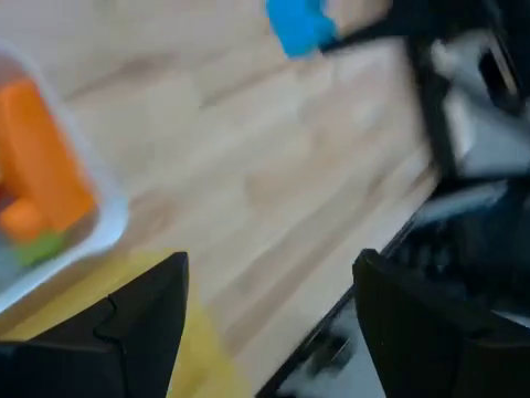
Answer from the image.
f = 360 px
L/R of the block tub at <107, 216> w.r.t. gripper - left
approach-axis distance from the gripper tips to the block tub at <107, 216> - 5.5 in
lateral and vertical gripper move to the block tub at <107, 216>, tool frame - 4.0 in left; 1.6 in down
